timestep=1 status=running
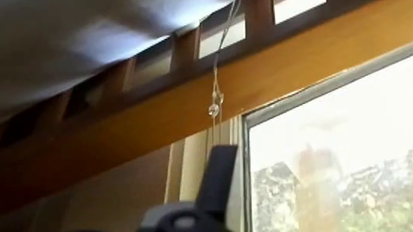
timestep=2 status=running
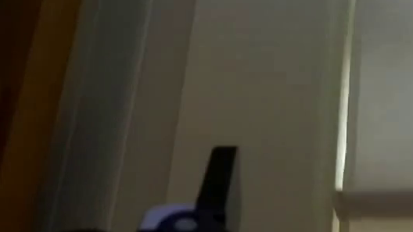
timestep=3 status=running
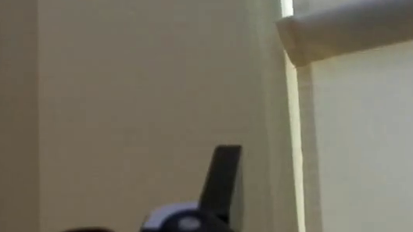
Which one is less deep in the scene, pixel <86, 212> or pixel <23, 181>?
pixel <86, 212>

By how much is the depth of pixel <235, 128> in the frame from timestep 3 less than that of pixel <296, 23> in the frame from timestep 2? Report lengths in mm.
201

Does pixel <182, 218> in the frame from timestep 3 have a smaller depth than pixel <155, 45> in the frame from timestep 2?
yes

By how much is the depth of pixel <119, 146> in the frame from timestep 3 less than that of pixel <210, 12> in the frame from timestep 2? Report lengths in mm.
225

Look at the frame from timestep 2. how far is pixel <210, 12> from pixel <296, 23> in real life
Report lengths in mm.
97

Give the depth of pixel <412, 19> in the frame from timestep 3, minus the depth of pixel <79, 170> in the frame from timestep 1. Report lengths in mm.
-523

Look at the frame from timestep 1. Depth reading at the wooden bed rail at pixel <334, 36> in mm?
583

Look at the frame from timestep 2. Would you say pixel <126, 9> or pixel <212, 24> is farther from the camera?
pixel <126, 9>

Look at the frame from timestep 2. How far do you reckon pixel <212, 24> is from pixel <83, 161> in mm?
198

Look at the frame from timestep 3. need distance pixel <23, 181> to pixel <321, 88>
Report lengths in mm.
212

